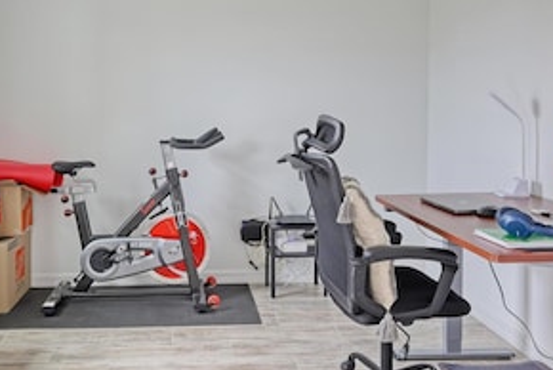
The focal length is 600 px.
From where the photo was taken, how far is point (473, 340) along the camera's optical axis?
3.58 m

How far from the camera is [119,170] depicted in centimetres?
420

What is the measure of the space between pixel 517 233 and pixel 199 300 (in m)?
2.18

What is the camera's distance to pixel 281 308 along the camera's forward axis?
395 centimetres

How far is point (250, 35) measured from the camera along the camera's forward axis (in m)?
4.24

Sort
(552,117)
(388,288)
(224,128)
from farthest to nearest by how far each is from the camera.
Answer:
(224,128), (552,117), (388,288)

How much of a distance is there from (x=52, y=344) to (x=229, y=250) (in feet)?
4.88

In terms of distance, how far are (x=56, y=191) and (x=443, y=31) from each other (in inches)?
113

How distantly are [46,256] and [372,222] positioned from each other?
106 inches

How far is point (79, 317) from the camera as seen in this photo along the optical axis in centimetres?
365

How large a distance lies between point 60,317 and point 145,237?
0.72m

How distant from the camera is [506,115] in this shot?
11.3ft

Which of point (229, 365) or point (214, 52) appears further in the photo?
point (214, 52)

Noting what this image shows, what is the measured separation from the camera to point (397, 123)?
449cm

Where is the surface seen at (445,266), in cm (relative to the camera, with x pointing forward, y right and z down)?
(244, 63, 30)

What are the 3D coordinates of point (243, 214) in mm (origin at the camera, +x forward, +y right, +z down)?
(4402, -256, 201)

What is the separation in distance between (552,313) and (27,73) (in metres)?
3.47

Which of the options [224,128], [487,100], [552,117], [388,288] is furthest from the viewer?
[224,128]

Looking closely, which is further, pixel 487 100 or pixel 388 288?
pixel 487 100

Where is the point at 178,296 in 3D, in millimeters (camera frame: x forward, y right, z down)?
(4072, -668, 729)

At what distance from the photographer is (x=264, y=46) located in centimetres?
427

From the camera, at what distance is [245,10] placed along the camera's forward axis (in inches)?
166
